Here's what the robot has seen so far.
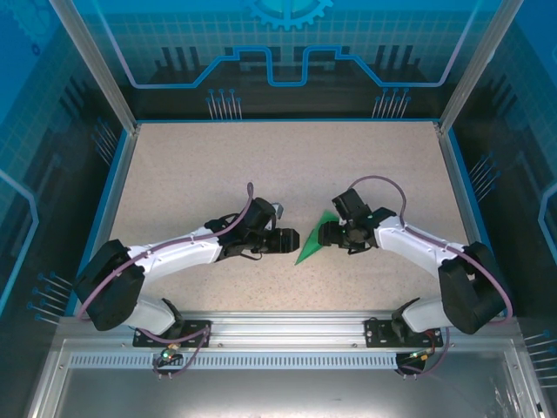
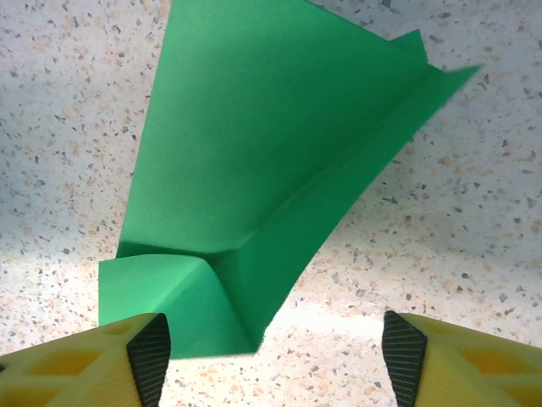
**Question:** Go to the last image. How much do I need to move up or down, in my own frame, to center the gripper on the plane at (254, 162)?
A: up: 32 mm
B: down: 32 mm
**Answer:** A

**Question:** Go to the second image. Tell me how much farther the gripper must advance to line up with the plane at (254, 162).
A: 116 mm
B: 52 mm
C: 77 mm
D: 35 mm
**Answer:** B

